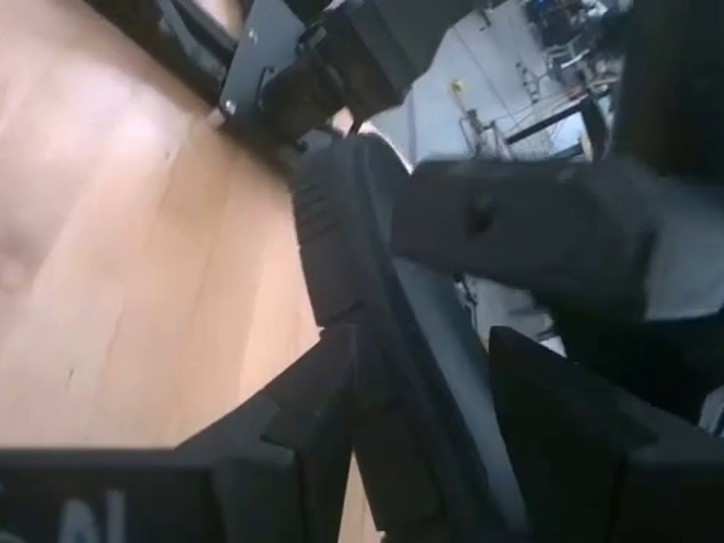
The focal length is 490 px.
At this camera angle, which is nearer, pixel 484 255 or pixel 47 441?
pixel 484 255

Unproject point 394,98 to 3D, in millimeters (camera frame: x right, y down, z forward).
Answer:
(25, -133, 376)

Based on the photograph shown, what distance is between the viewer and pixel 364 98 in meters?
0.384

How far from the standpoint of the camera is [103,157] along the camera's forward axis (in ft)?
1.022

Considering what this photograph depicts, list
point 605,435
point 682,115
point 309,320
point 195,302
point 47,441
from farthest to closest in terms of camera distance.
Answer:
point 309,320 > point 195,302 > point 47,441 > point 682,115 > point 605,435

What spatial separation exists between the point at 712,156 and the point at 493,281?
2.85 inches

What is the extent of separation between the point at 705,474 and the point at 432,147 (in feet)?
10.603

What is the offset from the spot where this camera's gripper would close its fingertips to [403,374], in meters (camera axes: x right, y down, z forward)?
(-0.002, 0.006, 0.007)

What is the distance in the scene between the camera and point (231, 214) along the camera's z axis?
0.390 m

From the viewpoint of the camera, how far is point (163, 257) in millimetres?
323

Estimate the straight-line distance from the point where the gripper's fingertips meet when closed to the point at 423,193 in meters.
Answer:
0.036

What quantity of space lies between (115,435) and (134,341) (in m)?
0.054

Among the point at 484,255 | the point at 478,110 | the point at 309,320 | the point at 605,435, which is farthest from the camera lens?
the point at 478,110

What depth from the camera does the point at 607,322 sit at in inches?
5.34

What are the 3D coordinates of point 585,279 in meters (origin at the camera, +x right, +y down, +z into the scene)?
(0.032, 0.001, 0.070)

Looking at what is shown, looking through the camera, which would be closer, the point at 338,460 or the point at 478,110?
the point at 338,460

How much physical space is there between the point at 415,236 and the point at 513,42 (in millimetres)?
5097

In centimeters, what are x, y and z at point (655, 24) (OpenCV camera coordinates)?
(7.5, -6.3, 12.3)

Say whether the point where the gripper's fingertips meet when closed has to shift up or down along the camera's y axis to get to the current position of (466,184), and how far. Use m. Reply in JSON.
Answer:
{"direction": "up", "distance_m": 0.034}

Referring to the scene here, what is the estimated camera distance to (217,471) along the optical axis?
0.047 metres

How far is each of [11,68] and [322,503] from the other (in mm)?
325

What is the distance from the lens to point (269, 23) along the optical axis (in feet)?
1.571

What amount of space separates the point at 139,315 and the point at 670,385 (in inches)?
10.78

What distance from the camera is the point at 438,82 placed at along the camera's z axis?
3739 millimetres

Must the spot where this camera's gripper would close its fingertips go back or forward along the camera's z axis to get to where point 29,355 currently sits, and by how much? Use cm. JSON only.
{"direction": "forward", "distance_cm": 13.2}

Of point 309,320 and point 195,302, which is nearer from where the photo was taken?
point 195,302

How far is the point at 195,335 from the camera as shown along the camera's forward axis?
1.064 feet
